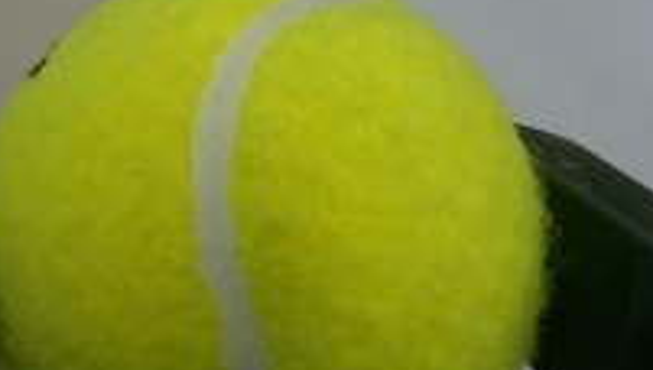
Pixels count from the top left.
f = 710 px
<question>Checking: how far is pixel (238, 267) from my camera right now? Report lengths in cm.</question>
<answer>6.6cm.</answer>
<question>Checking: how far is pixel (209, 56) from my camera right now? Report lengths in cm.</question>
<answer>6.9cm.</answer>
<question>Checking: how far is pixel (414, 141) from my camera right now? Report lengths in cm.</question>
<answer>7.4cm.</answer>
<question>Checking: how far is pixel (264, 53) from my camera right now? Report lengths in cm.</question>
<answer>7.0cm.</answer>
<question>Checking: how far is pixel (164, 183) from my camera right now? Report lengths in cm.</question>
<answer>6.6cm.</answer>
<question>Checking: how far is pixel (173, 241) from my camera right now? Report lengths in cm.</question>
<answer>6.6cm.</answer>
